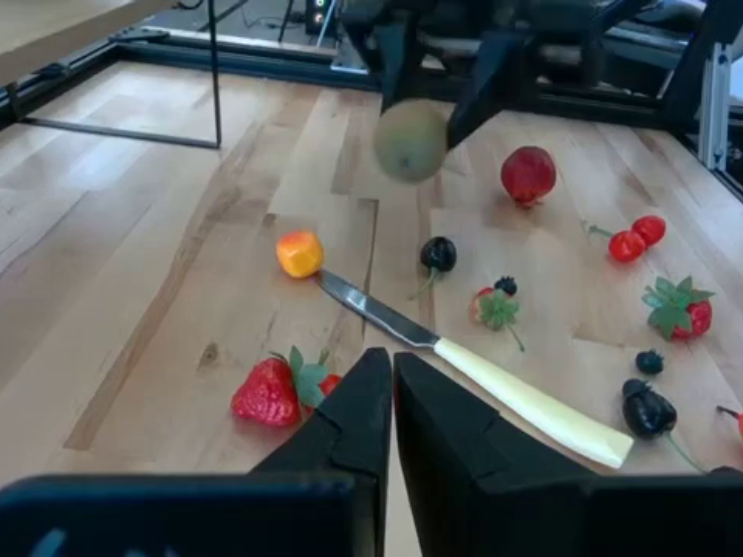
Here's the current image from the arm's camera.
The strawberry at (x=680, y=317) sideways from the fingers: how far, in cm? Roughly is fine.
Close to 20 centimeters right.
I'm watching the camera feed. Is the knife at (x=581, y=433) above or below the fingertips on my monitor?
In the shot, the knife at (x=581, y=433) is below the fingertips.
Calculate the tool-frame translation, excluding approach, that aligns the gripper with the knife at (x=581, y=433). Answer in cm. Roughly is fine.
Go 11 centimeters right and 10 centimeters down.
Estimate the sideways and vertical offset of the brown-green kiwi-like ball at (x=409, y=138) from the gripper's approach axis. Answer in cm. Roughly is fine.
Shift 3 centimeters right and 3 centimeters up.
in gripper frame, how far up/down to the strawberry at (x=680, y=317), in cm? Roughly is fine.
Move the gripper 7 centimeters down.
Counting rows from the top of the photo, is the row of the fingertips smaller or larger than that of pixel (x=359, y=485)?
The row number is smaller for the fingertips.
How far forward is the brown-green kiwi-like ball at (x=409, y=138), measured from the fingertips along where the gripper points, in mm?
238 millimeters along the approach axis.
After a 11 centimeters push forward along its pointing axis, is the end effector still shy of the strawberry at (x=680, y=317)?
yes
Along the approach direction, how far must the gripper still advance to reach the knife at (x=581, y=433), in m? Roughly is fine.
0.11 meters in the pointing direction.
